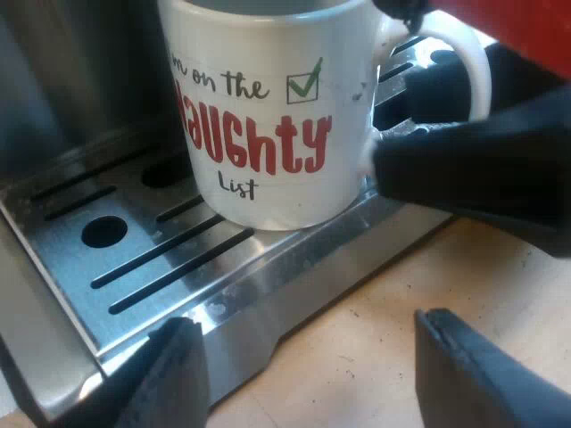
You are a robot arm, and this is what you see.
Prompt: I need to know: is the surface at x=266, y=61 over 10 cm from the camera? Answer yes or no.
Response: yes

